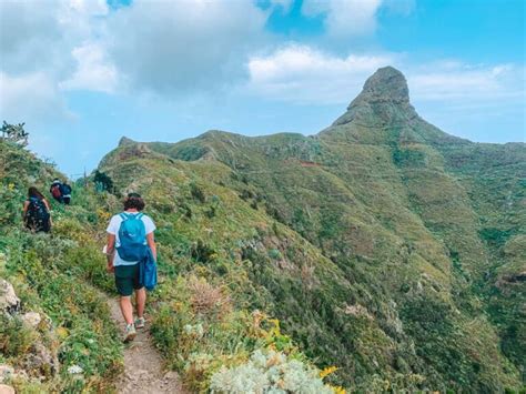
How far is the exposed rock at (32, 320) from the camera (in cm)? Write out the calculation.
Endpoints: (21, 319), (41, 319)
Actual span ≈ 23.8 cm
Span in pixels = 41 - 21 = 20 px
Focal length ≈ 450 px
Distance = focal length * actual span / span in pixels = 450 * 23.8 / 20 = 535.5 cm
